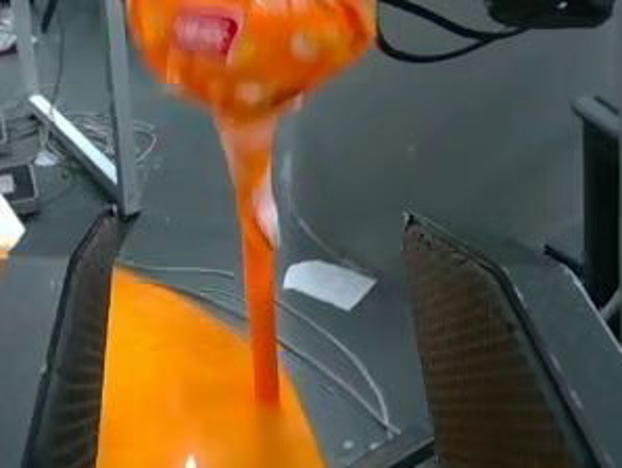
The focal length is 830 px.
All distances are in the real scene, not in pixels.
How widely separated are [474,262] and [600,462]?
2.6 cm

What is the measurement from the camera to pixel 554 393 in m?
0.071

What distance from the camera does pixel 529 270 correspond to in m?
0.083

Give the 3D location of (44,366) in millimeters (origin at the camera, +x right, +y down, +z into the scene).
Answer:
(-22, 11, 67)

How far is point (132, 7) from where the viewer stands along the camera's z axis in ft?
0.372

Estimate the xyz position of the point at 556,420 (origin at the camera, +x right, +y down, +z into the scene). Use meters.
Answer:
(0.019, 0.015, 0.069)

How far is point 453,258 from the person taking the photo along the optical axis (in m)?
0.092

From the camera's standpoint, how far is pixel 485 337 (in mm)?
83

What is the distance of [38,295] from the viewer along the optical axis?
7.6cm

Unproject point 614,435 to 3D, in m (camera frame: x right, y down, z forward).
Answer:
(0.023, 0.015, 0.067)

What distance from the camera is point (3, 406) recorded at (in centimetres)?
6.4

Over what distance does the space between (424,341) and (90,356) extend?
4.7 centimetres

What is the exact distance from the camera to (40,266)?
0.082 m

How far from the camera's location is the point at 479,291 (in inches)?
3.33
